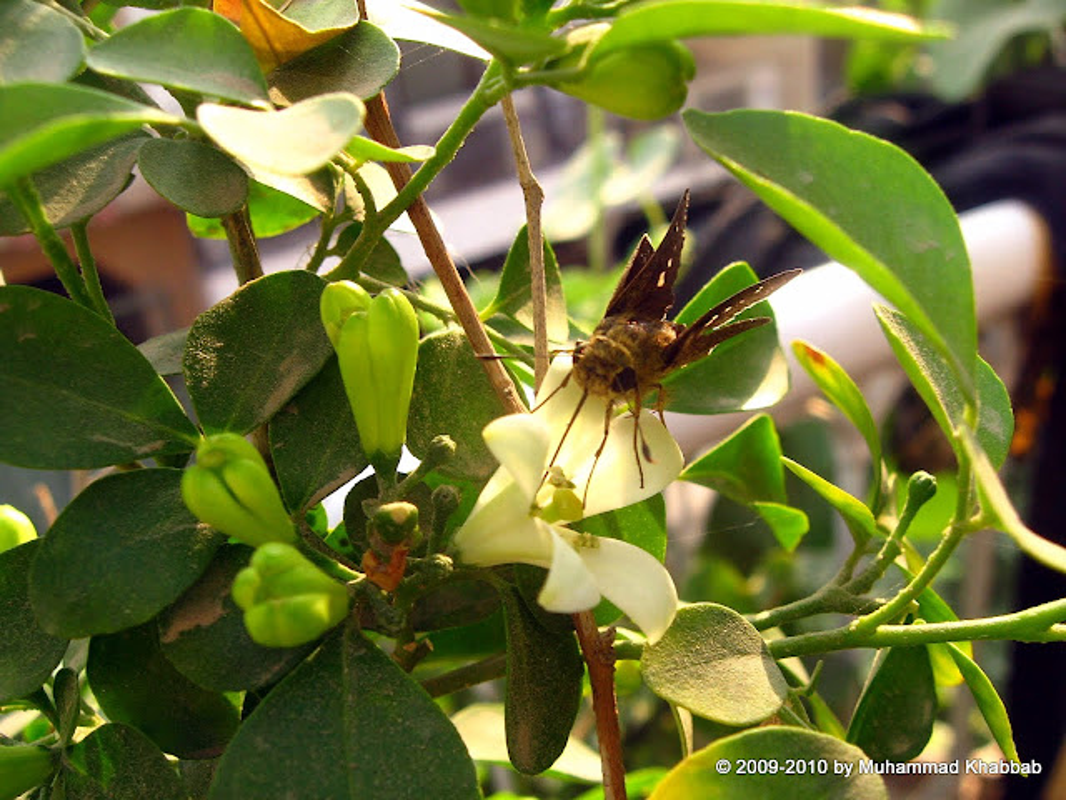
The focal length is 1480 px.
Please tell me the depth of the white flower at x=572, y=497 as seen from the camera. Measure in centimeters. The range from the camera to the white flower at x=572, y=497 is 17.6 centimeters.
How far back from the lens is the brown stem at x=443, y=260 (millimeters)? The depth of the brown stem at x=443, y=260 is 183 millimeters.
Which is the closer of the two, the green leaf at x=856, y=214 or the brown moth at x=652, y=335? Of the brown moth at x=652, y=335 and the green leaf at x=856, y=214, the one nearer the lens is the green leaf.
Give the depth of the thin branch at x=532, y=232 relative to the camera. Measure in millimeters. The depth of the thin branch at x=532, y=232 is 187 millimeters.
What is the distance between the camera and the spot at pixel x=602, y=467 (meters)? The depth of the spot at pixel x=602, y=467 is 0.183 meters.
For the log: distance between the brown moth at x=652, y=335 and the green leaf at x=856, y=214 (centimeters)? Measured in 3D, the distance from the brown moth at x=652, y=335 to the green leaf at x=856, y=214 is 3.7 centimeters.
